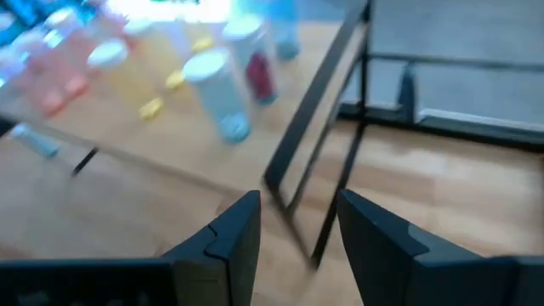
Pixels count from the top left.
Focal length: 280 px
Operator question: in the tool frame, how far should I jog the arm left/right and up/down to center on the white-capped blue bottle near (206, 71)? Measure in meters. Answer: Left 0.050 meters, up 0.044 meters
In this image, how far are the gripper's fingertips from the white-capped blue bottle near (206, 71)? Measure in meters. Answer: Roughly 0.094 meters
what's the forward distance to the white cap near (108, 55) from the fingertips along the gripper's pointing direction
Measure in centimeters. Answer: Roughly 11.1 centimeters
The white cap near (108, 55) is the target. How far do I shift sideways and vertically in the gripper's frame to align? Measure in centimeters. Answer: Left 13.1 centimeters, up 5.2 centimeters
